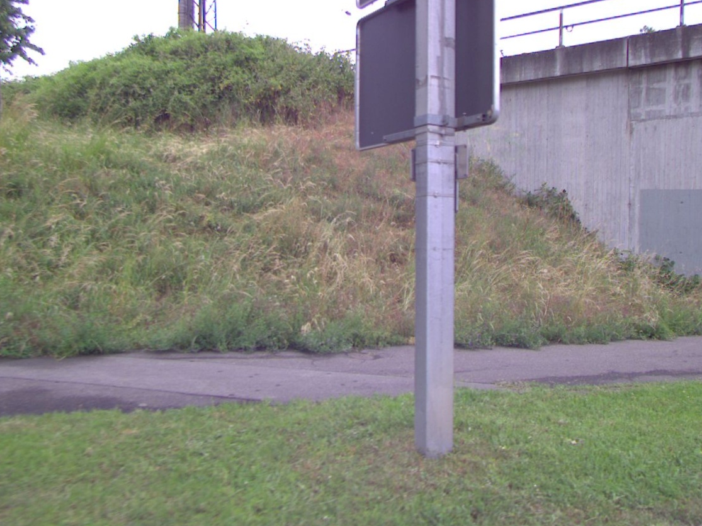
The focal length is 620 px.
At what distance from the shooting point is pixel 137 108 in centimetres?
1544

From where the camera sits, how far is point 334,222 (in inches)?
329

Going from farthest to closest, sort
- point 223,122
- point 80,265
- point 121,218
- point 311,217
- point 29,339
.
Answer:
point 223,122, point 311,217, point 121,218, point 80,265, point 29,339

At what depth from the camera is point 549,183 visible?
52.8ft

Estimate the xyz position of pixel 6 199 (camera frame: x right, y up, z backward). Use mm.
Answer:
(-5283, 930, -9430)

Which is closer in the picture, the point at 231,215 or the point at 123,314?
the point at 123,314

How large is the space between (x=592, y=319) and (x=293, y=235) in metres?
4.72

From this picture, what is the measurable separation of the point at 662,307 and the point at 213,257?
7.90 meters

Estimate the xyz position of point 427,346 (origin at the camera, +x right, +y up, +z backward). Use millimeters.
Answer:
(947, -998, -7860)

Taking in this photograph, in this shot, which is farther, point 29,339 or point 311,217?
point 311,217

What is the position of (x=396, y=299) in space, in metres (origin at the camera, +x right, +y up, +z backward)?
(0.70, -0.54, -9.66)

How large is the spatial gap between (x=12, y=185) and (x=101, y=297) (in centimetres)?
385

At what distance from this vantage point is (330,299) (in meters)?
8.32

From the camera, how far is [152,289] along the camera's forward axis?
8.59 m

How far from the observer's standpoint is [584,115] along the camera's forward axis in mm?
15572

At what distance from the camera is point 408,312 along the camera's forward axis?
29.3ft

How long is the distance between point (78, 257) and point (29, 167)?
2.76 metres

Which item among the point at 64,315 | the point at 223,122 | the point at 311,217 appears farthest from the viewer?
the point at 223,122

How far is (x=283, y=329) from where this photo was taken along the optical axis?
23.9 ft

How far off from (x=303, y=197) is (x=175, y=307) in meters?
3.29

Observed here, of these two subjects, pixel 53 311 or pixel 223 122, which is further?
pixel 223 122

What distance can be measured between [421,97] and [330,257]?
16.8 ft

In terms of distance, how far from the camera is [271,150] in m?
13.5
